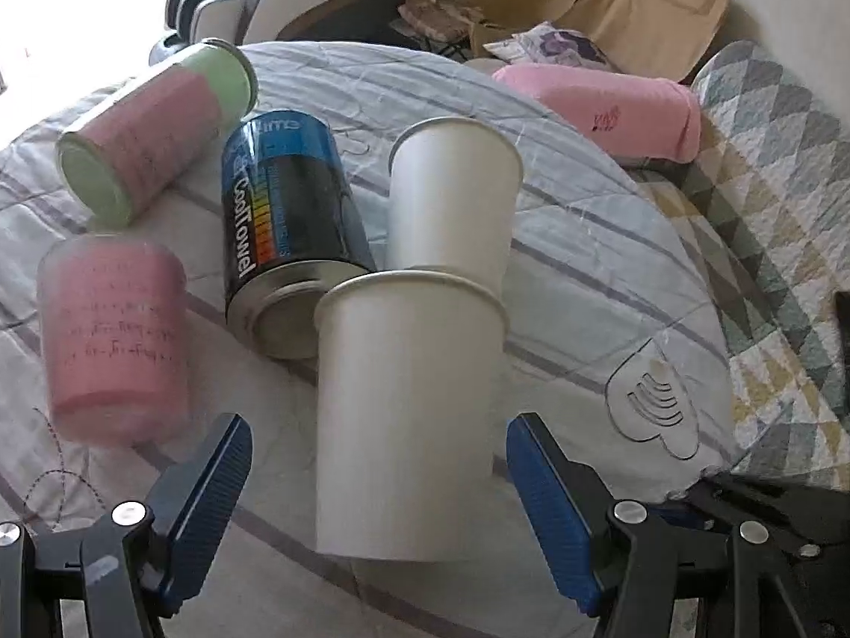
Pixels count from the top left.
the white paper cup @ x=408, y=343 est. width: 5.5cm.
